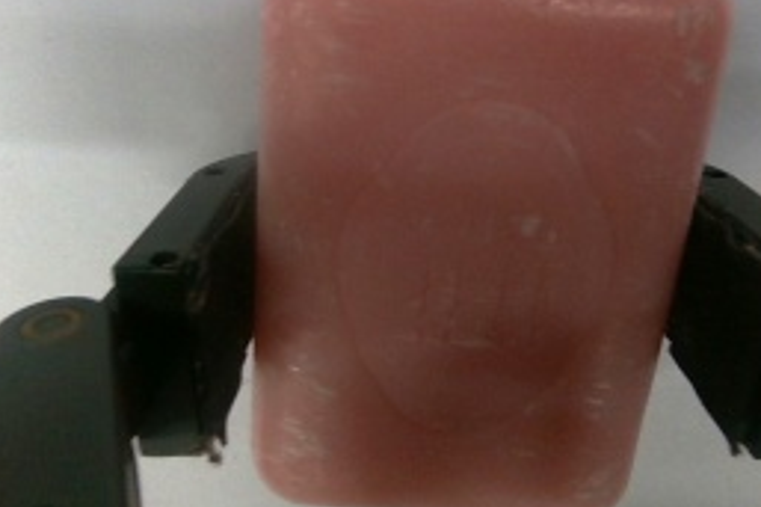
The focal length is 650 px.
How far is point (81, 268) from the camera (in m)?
0.108
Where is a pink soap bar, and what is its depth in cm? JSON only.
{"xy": [493, 60], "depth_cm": 6.0}
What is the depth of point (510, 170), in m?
0.063
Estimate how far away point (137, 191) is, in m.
0.104
